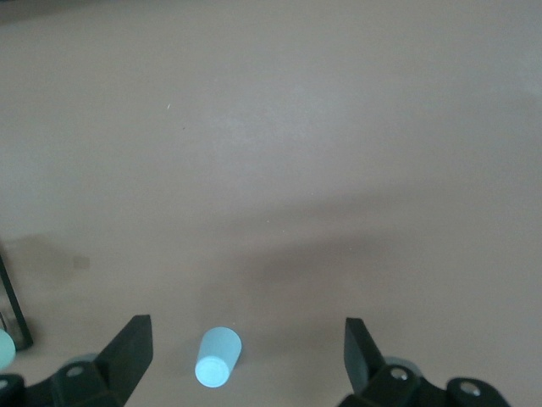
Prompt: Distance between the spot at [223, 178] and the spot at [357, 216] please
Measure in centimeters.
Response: ~24.4 centimetres.

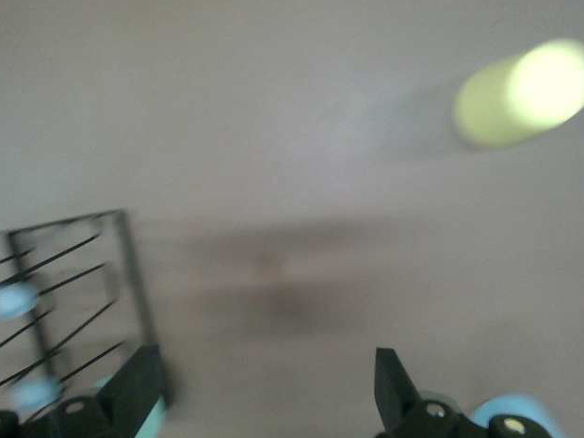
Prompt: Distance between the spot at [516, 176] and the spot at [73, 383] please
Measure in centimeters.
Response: ~52.0 centimetres.

